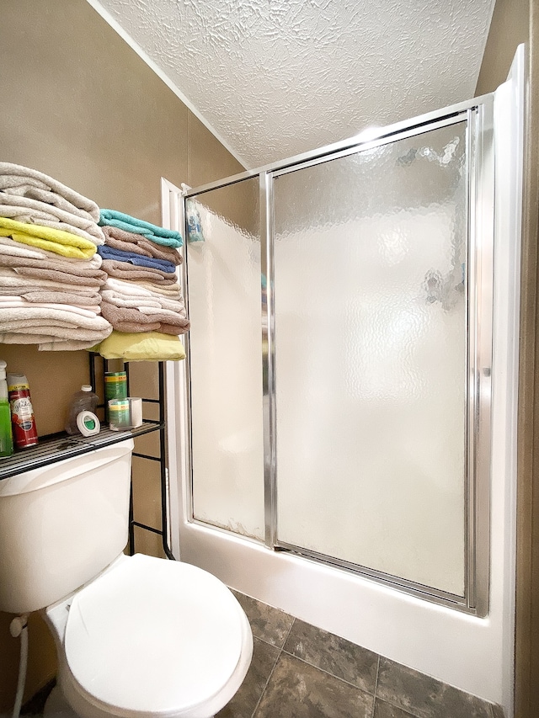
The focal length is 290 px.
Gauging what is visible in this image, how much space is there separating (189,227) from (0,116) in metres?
0.69

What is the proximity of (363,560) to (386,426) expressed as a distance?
530 millimetres

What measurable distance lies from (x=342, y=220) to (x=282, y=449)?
974mm

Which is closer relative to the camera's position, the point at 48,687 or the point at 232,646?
the point at 232,646

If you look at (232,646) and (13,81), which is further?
(13,81)

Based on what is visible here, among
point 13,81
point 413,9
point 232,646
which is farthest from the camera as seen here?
point 413,9

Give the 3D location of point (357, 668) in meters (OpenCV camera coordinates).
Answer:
(0.30, 1.04, 0.99)

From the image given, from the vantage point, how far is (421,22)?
3.38 ft

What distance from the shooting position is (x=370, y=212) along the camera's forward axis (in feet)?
3.60

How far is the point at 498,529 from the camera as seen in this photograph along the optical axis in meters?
0.89

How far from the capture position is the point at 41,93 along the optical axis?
867 mm

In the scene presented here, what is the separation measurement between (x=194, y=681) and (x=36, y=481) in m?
0.56

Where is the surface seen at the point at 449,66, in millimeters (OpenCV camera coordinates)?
(737, -1198, 1200)

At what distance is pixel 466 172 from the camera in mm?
935

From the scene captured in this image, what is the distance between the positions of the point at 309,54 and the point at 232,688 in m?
1.97

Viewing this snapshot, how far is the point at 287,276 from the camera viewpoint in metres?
1.26

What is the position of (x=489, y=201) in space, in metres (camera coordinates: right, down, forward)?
(0.67, -0.48, 0.89)

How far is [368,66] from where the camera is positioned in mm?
1194

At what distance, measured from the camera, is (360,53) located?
44.8 inches

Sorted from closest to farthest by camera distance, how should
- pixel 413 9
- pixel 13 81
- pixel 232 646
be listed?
pixel 232 646 → pixel 13 81 → pixel 413 9

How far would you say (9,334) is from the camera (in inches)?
26.4

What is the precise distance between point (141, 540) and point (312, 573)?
73cm
